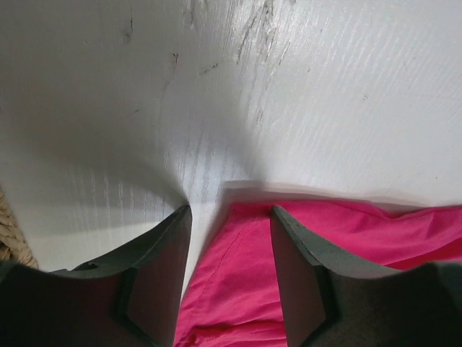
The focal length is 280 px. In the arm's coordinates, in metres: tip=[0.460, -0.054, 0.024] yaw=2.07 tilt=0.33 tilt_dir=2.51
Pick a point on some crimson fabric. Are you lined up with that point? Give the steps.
Crimson fabric: at (229, 307)
Where the gripper would land: (229, 210)
Offset right in the picture ≈ 0.000 m
Offset up in the picture ≈ -0.126 m
Picture right, in the arm's axes = (cos(yaw), sin(yaw)) = (cos(2.07), sin(2.07)) = (-0.479, 0.878)
Picture up, in the arm's axes = (-sin(yaw), cos(yaw)) = (-0.878, -0.479)
Move = offset right * picture right + offset up * picture up = 0.000 * (-0.479, 0.878) + (-0.126) * (-0.878, -0.479) = (0.111, 0.060) m
Goal = tip + move = (0.460, -0.054) + (0.111, 0.060) = (0.571, 0.006) m
Distance to move = sqrt(0.111^2 + 0.060^2) = 0.126 m
Lined up (within 0.02 m)? 0.126 >= 0.02, so no
